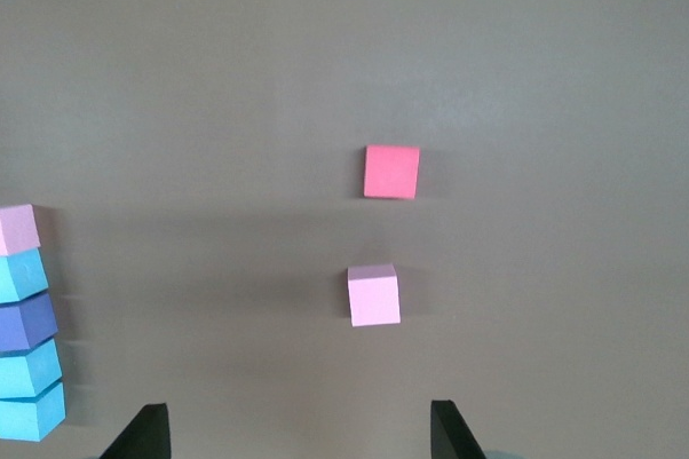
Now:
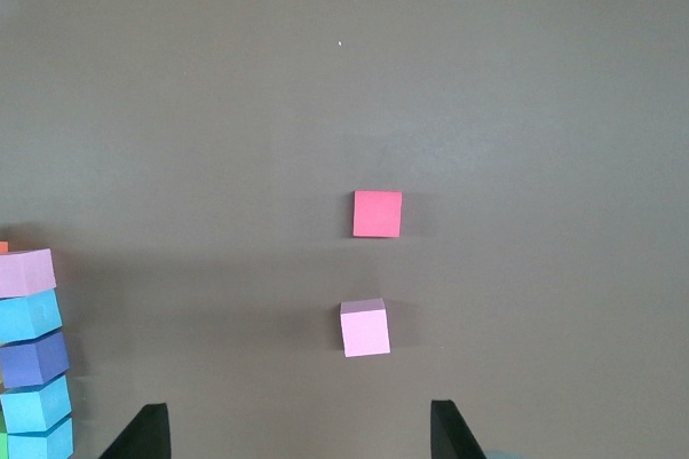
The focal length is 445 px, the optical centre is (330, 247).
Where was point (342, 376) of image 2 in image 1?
[349, 346]
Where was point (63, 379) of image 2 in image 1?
[51, 343]
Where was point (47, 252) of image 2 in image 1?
[28, 208]
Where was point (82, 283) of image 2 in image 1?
[68, 242]
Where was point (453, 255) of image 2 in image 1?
[471, 219]
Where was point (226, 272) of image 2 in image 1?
[223, 233]
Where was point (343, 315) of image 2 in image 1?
[351, 281]
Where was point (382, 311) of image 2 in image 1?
[393, 279]
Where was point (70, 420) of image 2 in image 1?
[61, 385]
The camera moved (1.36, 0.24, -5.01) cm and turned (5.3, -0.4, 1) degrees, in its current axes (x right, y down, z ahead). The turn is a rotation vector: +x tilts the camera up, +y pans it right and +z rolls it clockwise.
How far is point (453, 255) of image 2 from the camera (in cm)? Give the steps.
In image 1: (471, 219)
Lens distortion: small
Without the rotation = (471, 219) rotated by (-5.3, 0.4, -1) degrees = (474, 258)
Parallax in x = 474 - 453 = 21 px
Pixels from centre = 474 - 330 = 144 px
Depth = (focal length * move right - pixels from centre * move ahead) / parallax = (445 * 1.36 - 144 * (-5.01)) / 21 = (605.2 - (-721.44)) / 21 = 1326.64 / 21 = 63.2 cm
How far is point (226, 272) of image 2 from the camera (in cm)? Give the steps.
In image 1: (223, 233)
Lens distortion: small
Without the rotation = (223, 233) rotated by (-5.3, 0.4, -1) degrees = (226, 276)
Parallax in y = 276 - 272 = 4 px, too small to triangulate
Depth by eye: about 65.3 cm
